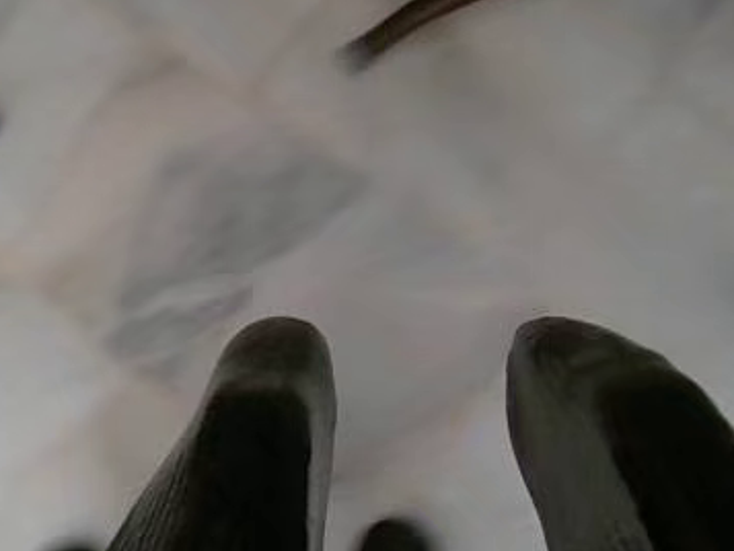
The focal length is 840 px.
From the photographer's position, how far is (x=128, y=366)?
69.1 centimetres

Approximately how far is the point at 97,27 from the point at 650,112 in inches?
20.59

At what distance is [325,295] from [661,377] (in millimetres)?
599

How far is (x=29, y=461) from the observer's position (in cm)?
68.7

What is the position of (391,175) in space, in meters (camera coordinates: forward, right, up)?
(0.694, 0.020, 0.081)

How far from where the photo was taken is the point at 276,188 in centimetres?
71.2

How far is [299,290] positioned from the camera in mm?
678

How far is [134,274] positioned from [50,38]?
10.99 inches

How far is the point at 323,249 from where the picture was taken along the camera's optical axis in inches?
26.90

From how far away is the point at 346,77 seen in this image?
29.32 inches

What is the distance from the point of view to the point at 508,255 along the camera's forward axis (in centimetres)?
65.8

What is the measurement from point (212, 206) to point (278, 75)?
0.460 ft

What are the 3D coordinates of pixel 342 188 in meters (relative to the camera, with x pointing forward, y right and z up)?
(0.698, -0.021, 0.072)

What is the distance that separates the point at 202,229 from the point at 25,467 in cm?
25.3

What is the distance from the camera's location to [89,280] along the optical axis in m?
0.72

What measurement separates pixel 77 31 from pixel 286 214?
31.1cm

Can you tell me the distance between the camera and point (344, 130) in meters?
0.72

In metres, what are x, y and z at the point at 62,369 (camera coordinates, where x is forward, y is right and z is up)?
(0.703, -0.264, -0.082)
